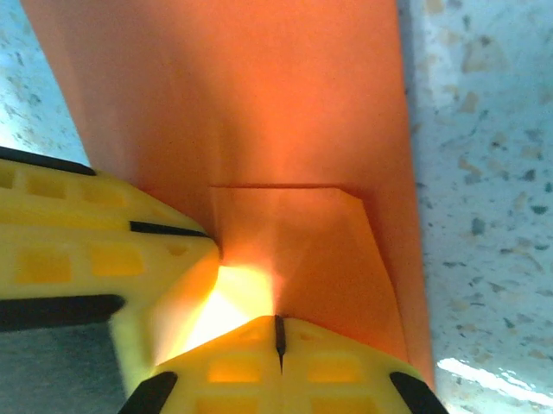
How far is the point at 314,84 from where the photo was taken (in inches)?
2.37

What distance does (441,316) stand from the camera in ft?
0.23

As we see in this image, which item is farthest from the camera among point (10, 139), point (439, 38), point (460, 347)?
point (10, 139)

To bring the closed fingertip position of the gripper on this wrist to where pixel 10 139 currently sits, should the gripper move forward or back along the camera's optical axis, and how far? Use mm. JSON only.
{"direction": "forward", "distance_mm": 33}

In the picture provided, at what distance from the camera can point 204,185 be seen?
0.275ft

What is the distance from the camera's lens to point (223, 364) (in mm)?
68

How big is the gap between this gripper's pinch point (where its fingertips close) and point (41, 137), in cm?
10.4

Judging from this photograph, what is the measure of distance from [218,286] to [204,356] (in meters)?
0.03

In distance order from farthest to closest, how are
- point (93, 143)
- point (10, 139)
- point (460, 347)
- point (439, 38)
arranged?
point (10, 139) > point (93, 143) > point (460, 347) > point (439, 38)

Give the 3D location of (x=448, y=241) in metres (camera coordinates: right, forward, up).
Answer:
(0.031, 0.061, -0.006)

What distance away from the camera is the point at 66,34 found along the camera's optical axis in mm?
85

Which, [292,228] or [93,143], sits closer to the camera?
[292,228]

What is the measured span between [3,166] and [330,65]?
0.07 metres

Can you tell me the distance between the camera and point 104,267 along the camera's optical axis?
6.3cm

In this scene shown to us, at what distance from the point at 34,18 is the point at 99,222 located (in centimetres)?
6.0

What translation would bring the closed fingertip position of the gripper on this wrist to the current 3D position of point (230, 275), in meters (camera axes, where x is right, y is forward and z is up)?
(-0.015, 0.001, 0.017)

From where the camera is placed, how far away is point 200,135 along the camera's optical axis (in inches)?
3.06

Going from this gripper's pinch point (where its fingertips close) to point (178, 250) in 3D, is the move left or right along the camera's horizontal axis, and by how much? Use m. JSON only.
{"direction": "left", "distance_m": 0.024}

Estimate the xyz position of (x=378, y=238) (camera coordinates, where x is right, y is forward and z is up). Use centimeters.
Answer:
(2.0, 6.7, -0.6)

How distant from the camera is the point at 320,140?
0.209 feet

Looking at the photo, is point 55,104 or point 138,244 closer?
point 138,244

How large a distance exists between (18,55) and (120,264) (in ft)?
0.26

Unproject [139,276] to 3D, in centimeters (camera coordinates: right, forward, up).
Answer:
(-2.5, 6.2, -1.2)

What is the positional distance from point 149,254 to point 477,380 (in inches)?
2.93

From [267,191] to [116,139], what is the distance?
1.97 inches

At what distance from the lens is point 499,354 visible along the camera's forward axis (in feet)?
0.22

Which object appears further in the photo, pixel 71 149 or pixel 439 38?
pixel 71 149
